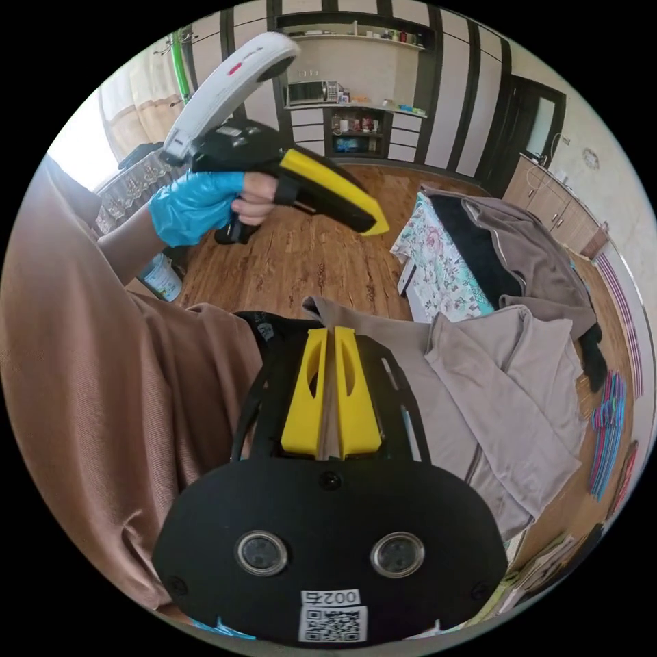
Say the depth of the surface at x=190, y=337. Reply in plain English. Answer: Along the camera's viewing axis, the surface at x=190, y=337 is 0.26 m out.
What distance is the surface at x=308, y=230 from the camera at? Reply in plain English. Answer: From where the picture was taken, the surface at x=308, y=230 is about 2.37 m away.
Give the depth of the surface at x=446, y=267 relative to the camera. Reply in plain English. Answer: The range from the camera to the surface at x=446, y=267 is 0.88 m.
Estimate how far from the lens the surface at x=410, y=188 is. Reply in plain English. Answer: The distance between the camera and the surface at x=410, y=188 comes out to 2.93 m.
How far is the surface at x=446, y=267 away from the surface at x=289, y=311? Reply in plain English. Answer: Straight-line distance, the surface at x=446, y=267 to the surface at x=289, y=311: 1.39 m.
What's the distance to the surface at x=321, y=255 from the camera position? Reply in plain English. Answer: The distance between the camera and the surface at x=321, y=255 comes out to 2.14 m.
